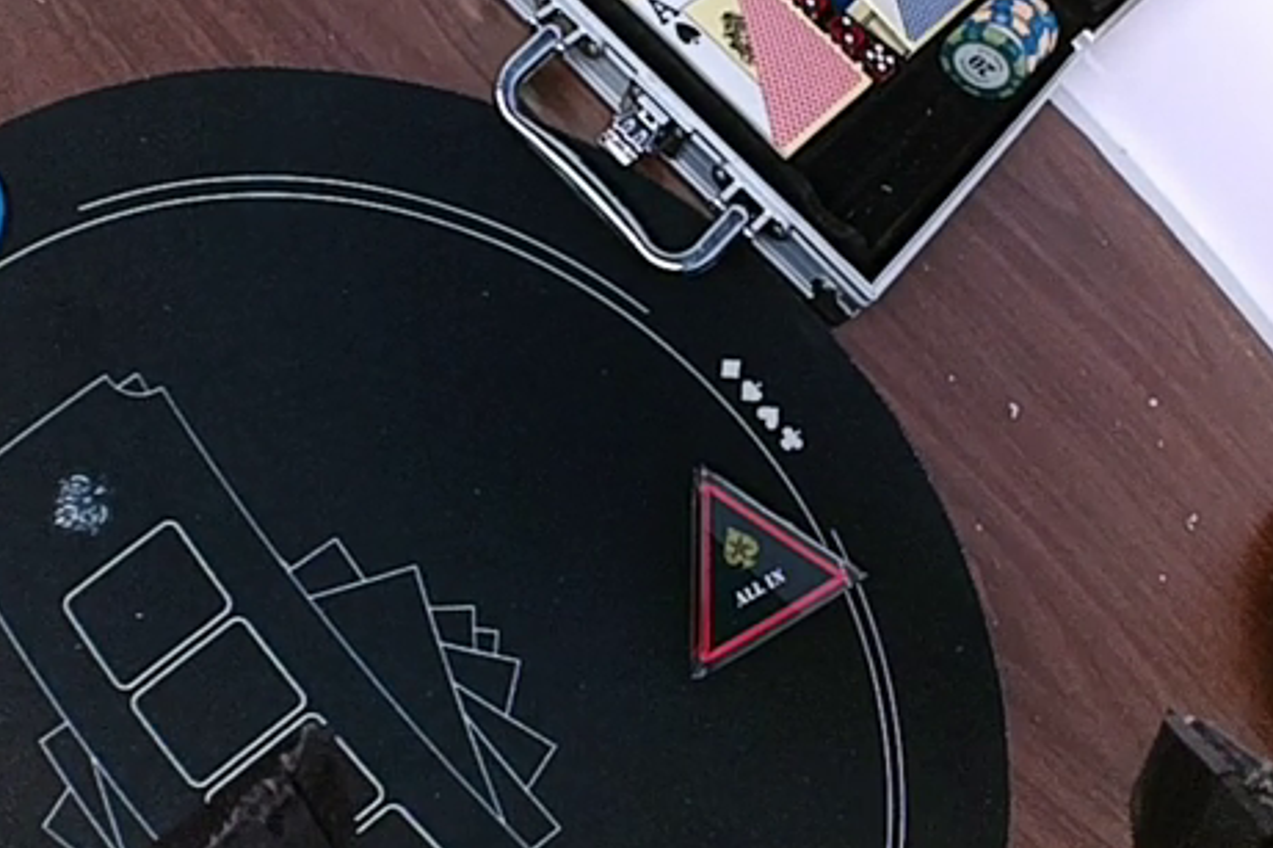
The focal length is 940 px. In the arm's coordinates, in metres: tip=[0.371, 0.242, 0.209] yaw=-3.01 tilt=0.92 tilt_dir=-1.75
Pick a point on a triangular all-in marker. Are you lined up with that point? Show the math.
Triangular all-in marker: pixel (766, 578)
Spot straight below the gripper: (512, 739)
Offset right in the picture ≈ 0.082 m
Offset up in the picture ≈ 0.055 m
Picture right, in the arm's axes = (cos(yaw), sin(yaw)) = (cos(-3.01), sin(-3.01)) = (-0.991, -0.131)
Picture up, in the arm's axes = (-sin(yaw), cos(yaw)) = (0.131, -0.991)
Move = offset right · picture right + offset up · picture up = 0.082 · (-0.991, -0.131) + 0.055 · (0.131, -0.991) = (-0.074, -0.065) m
New position = tip + move = (0.371, 0.242) + (-0.074, -0.065) = (0.297, 0.177) m
Length of the move = √((-0.074)² + (-0.065)²) = 0.098 m
Lined up (within 0.02 m)? 0.098 ≥ 0.02, so no
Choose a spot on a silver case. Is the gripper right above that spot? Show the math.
Silver case: pixel (655, 122)
Spot straight below the gripper: (512, 739)
Offset right in the picture ≈ 0.031 m
Offset up in the picture ≈ 0.206 m
Picture right, in the arm's axes = (cos(yaw), sin(yaw)) = (cos(-3.01), sin(-3.01)) = (-0.991, -0.131)
Picture up, in the arm's axes = (-sin(yaw), cos(yaw)) = (0.131, -0.991)
Move = offset right · picture right + offset up · picture up = 0.031 · (-0.991, -0.131) + 0.206 · (0.131, -0.991) = (-0.004, -0.208) m
New position = tip + move = (0.371, 0.242) + (-0.004, -0.208) = (0.367, 0.034) m
Length of the move = √((-0.004)² + (-0.208)²) = 0.208 m
Lined up (within 0.02 m)? 0.208 ≥ 0.02, so no
